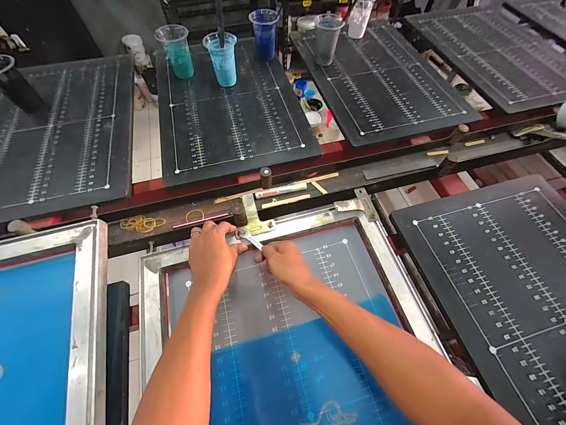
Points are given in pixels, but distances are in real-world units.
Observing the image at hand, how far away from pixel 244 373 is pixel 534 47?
149.0 cm

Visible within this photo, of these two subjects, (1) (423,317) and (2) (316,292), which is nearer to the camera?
(2) (316,292)

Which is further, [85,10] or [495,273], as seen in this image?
[85,10]

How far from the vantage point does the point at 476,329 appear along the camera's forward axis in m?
0.43

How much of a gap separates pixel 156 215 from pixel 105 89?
1.703ft

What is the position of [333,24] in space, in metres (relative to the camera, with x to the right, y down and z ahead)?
(0.153, -0.572, 0.752)

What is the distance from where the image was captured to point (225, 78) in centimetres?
73.7

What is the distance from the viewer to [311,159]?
0.64 metres

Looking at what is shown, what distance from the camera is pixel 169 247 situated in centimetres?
48.0

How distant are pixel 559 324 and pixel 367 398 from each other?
378mm

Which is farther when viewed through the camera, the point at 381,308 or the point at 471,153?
the point at 471,153

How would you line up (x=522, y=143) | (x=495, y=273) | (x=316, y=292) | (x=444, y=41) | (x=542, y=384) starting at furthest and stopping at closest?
(x=444, y=41)
(x=522, y=143)
(x=495, y=273)
(x=542, y=384)
(x=316, y=292)

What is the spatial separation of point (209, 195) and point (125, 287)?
0.24 meters

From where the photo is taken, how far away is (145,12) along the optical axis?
6.204 feet

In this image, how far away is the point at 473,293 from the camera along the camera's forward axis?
1.518 feet

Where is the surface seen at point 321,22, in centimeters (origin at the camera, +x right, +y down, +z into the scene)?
(11.8, -58.4, 76.2)

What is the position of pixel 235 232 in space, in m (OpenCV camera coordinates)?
(-0.093, 0.039, 0.488)

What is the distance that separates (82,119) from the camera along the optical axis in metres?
0.70

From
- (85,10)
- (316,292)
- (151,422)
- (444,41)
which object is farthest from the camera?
(85,10)

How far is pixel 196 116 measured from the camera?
70.1 centimetres

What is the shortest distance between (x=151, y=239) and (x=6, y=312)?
239 millimetres

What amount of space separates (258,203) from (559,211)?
26.55 inches

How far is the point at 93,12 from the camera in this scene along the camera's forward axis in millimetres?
1786
